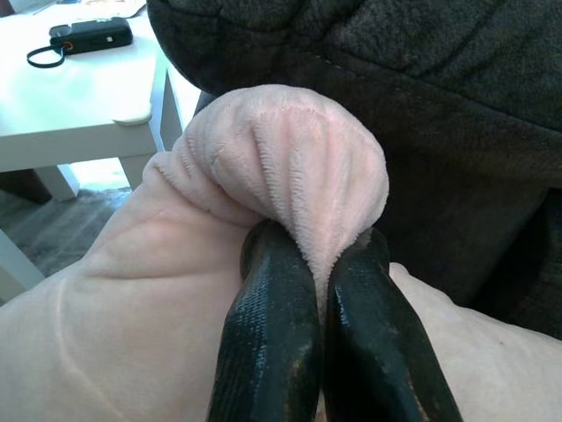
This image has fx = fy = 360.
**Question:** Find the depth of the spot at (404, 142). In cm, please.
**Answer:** 13.5 cm

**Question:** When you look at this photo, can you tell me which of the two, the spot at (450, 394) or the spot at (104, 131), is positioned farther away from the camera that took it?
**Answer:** the spot at (104, 131)

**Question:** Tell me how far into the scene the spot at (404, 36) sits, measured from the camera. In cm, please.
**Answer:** 10.6 cm

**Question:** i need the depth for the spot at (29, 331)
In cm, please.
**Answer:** 11.7 cm

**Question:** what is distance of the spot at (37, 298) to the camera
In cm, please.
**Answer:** 12.6 cm

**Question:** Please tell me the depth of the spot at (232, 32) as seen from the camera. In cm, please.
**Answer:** 11.1 cm

